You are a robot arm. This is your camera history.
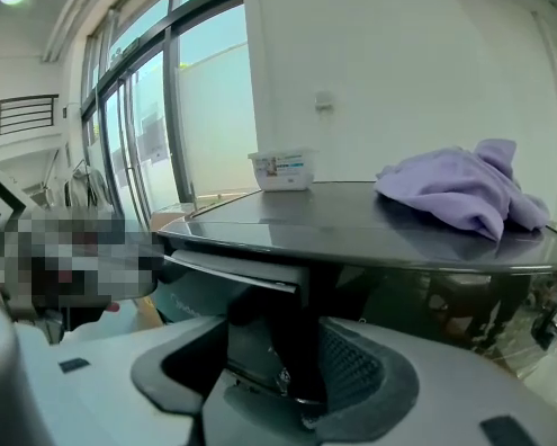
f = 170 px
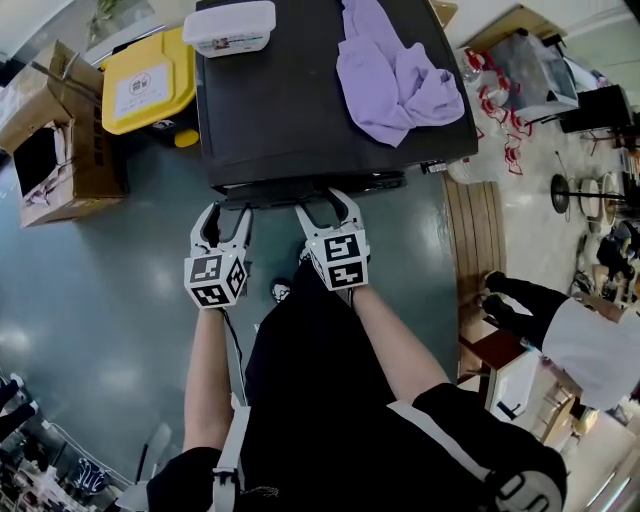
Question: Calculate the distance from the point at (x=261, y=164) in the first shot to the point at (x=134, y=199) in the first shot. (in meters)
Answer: 2.25 metres

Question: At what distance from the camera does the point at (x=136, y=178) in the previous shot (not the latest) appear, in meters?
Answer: 1.64 metres

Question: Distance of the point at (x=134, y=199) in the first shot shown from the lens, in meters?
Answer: 1.75 metres

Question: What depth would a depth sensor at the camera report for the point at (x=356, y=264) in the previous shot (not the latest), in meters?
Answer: 0.09 metres

